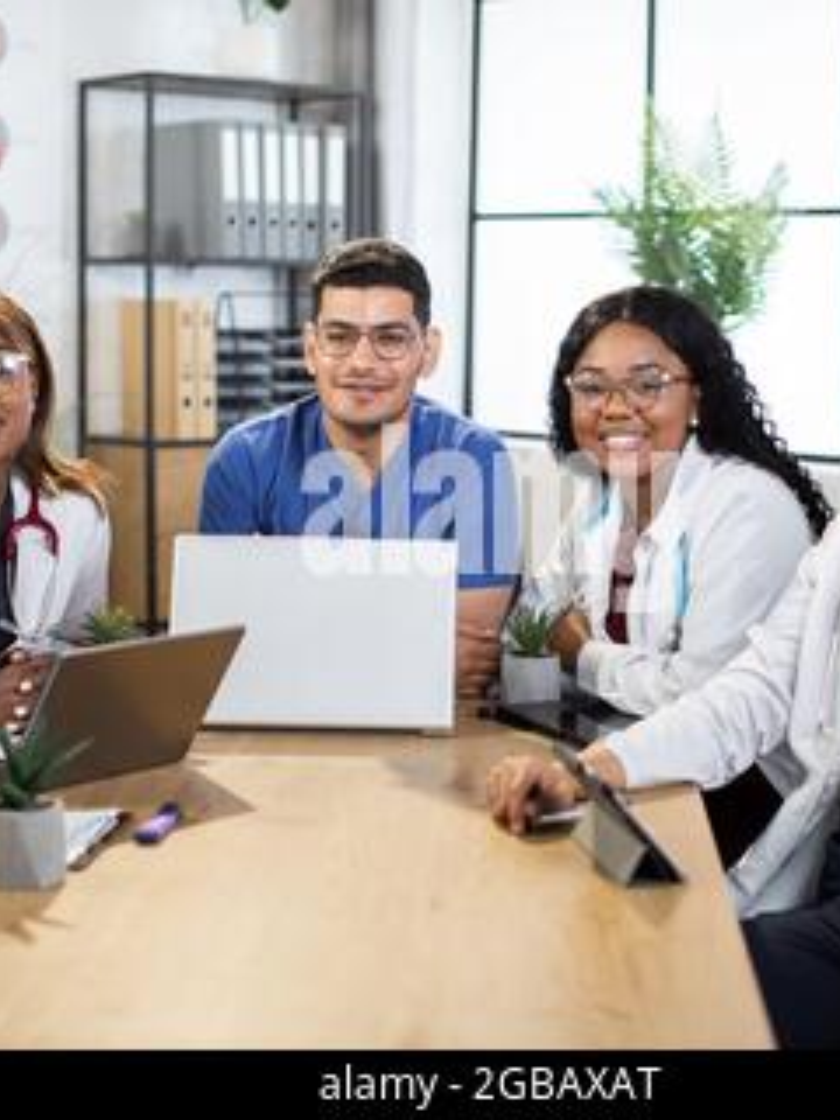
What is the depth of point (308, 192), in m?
6.062
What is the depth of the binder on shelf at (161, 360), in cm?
584.0
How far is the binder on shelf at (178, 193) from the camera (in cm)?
597.5
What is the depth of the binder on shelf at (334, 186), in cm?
610.5
